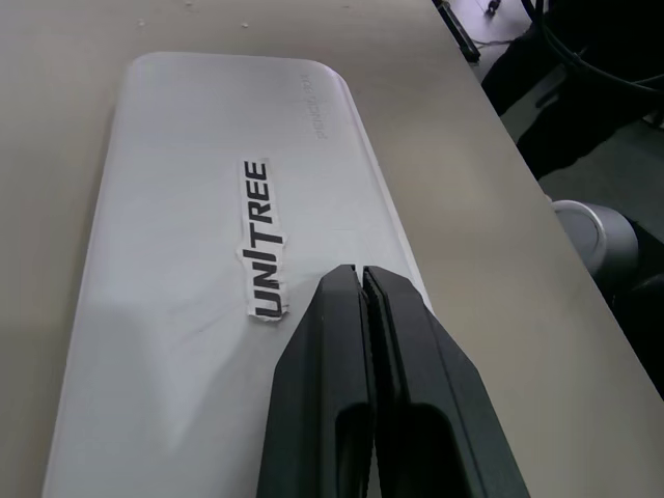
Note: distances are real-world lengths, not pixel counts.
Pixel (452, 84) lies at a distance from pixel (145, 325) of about 186 millimeters.
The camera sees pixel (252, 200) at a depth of 122 millimeters.
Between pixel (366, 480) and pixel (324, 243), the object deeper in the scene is pixel (324, 243).
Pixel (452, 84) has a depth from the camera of 210 millimeters.
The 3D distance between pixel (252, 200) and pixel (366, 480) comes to 80 millimeters.
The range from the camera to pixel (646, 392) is 124 millimeters.
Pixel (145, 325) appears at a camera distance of 98 millimeters.
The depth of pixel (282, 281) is 105 millimeters.
